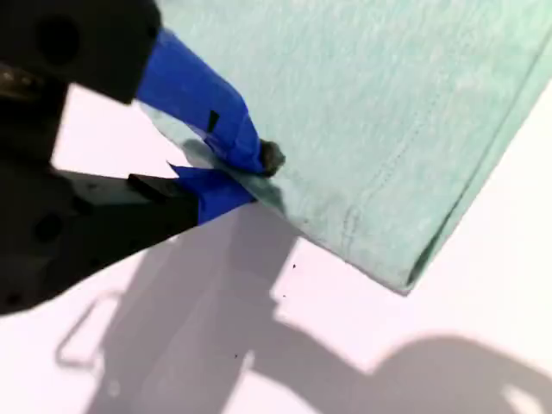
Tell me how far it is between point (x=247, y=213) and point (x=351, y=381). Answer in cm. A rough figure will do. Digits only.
5
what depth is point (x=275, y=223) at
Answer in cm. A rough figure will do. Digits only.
10
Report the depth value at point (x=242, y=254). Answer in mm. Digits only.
104
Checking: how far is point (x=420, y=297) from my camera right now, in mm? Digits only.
81
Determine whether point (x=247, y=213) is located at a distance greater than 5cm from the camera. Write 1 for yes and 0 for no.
1
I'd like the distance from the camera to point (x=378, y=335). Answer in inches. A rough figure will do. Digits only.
3
